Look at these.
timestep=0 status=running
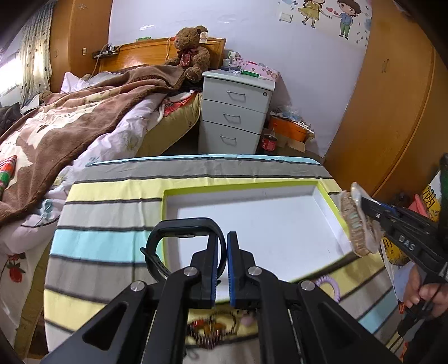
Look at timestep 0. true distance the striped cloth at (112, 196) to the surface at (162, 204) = 11 cm
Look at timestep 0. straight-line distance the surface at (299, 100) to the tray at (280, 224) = 127 cm
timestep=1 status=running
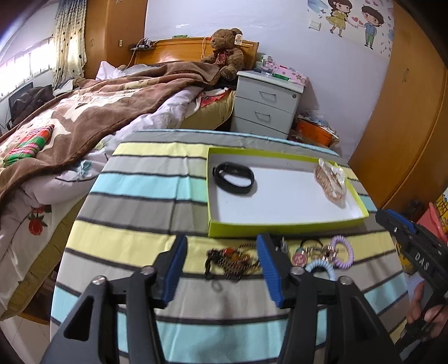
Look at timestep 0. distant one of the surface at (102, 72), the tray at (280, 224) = The surface at (102, 72)
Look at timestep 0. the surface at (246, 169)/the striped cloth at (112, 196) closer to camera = The striped cloth at (112, 196)
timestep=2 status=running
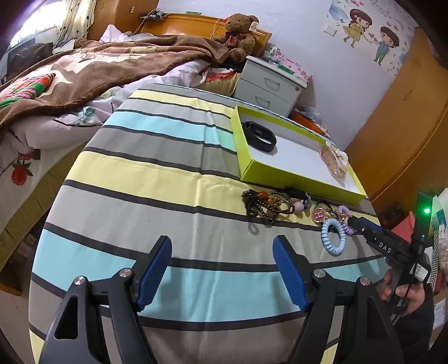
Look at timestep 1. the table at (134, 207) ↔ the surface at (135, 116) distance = 48 cm
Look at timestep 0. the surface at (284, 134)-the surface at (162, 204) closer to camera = The surface at (162, 204)
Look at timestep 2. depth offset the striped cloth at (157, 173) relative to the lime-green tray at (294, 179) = -3 cm
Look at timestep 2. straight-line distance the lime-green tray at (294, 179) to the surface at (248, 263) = 12 cm
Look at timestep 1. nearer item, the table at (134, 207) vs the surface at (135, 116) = The table at (134, 207)
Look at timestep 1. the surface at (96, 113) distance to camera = 50 cm
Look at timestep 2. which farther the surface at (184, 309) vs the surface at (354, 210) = The surface at (354, 210)
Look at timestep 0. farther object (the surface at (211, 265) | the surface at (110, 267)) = The surface at (110, 267)
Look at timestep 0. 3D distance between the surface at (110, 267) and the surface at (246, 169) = 29 cm
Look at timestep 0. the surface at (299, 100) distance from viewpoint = 111 cm
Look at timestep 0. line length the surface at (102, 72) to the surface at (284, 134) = 186 cm
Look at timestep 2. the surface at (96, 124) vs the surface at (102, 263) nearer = The surface at (102, 263)
